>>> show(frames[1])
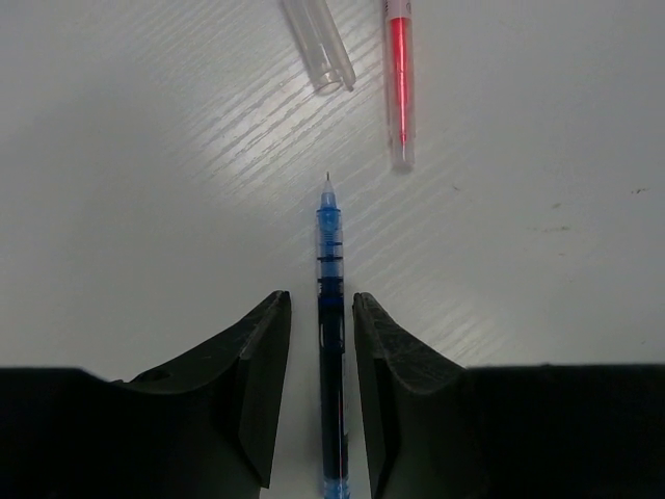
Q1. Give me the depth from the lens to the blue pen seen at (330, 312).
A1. about 14.9 cm

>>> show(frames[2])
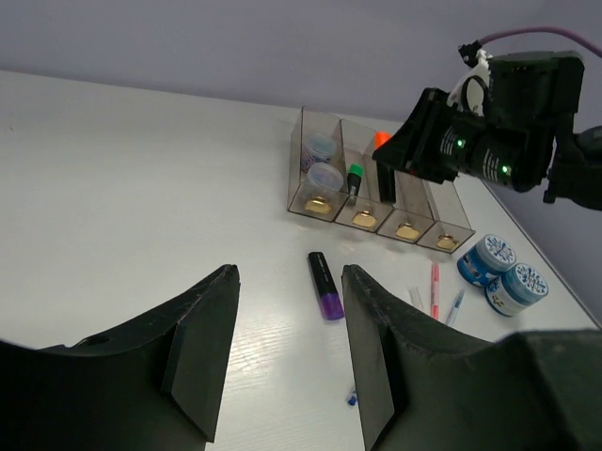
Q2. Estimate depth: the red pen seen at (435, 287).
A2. about 58.3 cm

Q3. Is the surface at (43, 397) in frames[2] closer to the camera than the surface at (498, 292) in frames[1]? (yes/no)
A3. yes

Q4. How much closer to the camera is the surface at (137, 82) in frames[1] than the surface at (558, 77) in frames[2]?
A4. 14.5 cm

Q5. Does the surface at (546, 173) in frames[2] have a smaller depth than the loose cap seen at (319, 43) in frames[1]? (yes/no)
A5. no

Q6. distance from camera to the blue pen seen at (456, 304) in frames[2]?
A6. about 57.8 cm

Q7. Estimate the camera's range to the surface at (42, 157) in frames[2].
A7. about 48.2 cm

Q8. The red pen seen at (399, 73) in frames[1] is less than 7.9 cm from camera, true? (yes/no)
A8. no

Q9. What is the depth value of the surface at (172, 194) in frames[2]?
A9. about 51.9 cm

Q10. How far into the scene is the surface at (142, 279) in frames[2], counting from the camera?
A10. about 42.4 cm

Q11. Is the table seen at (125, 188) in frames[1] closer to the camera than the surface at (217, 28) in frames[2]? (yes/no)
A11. yes

